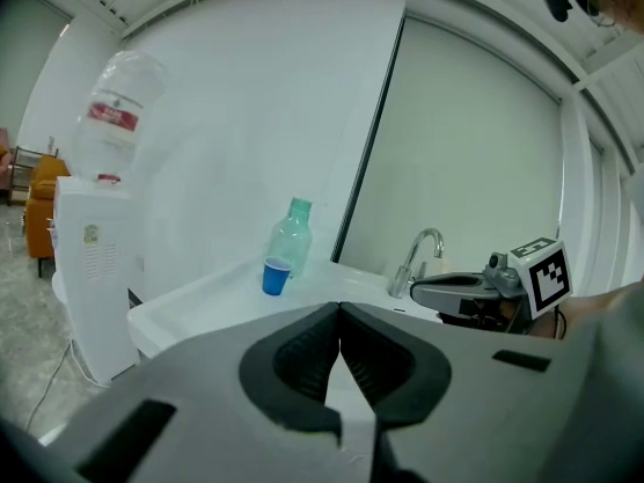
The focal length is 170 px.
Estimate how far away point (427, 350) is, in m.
0.054
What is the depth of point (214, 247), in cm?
67.8
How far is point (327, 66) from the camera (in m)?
0.645
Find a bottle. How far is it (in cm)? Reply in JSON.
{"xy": [288, 240], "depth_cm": 49.1}
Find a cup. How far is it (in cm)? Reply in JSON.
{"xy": [276, 271], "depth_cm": 38.0}
